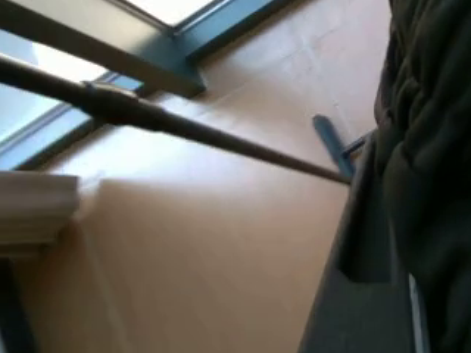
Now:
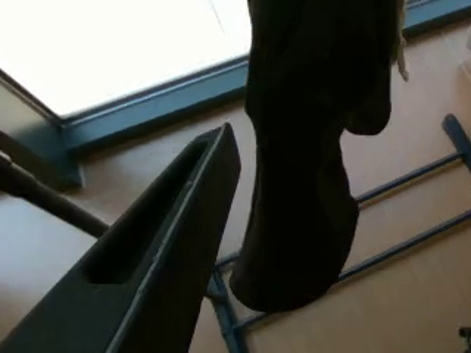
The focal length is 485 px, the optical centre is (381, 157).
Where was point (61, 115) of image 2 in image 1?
[171, 24]
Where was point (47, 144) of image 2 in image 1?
[166, 55]
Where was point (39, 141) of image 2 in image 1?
[157, 54]
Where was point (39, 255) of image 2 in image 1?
[187, 159]
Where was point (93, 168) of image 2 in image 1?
[212, 70]
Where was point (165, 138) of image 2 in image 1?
[275, 28]
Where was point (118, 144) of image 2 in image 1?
[231, 42]
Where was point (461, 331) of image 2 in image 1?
out of view
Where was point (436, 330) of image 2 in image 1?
out of view
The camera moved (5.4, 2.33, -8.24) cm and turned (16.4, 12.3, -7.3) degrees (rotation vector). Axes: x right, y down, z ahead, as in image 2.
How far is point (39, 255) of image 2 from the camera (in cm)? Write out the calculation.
Same point in image 1: (187, 159)
Lens distortion: too large to triangulate
Estimated depth ≈ 118.7 cm
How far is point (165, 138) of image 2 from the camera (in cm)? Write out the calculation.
Same point in image 1: (275, 28)
Lens distortion: small
Corrected for the turn = (275, 28) rotated by (-16.4, -12.3, 7.3) degrees = (174, 147)
Shift in x = 174 − 165 = 9 px, too small to triangulate
Estimated depth ≈ 132.5 cm
